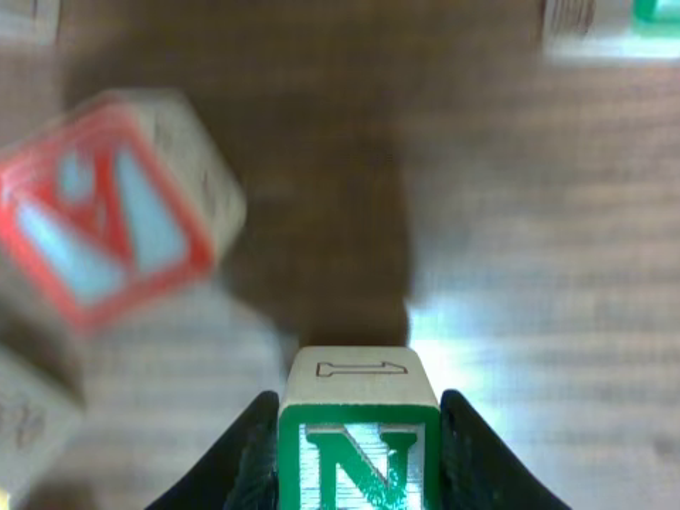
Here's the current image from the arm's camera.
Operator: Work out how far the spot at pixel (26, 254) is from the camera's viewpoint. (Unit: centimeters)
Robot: 7.6 centimeters
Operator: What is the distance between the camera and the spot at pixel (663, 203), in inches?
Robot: 4.1 inches
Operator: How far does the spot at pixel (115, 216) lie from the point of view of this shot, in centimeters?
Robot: 7.3 centimeters
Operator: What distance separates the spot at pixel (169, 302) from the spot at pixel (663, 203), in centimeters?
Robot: 12.0 centimeters
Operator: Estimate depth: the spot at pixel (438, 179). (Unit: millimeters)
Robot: 103 millimeters
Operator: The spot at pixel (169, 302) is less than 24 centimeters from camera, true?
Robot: yep
